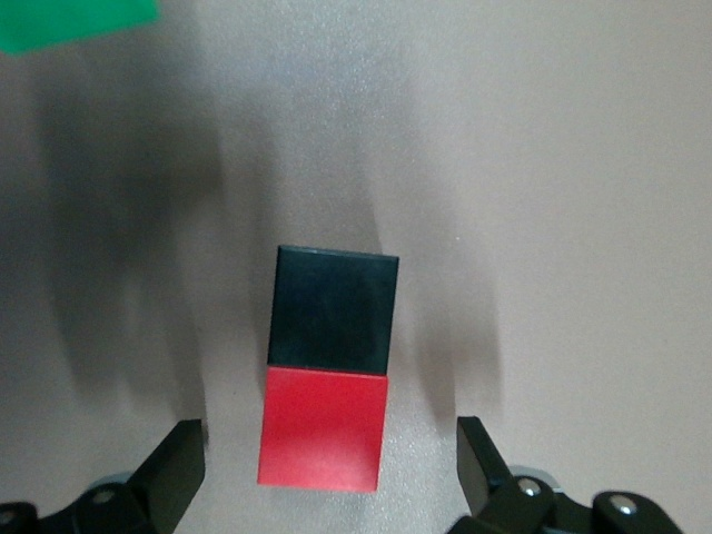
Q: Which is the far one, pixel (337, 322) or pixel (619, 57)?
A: pixel (619, 57)
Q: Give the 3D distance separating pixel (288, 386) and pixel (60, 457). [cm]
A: 9.8 centimeters
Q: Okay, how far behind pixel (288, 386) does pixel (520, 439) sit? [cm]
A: 4.4 centimeters
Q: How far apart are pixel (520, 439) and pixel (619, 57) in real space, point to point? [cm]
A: 14.9 centimeters
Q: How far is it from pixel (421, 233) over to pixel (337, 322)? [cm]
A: 5.5 centimeters
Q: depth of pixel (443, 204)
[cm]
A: 15.7 centimeters
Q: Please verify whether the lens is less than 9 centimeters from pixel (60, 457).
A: no
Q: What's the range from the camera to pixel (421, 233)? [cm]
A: 15.7 centimeters
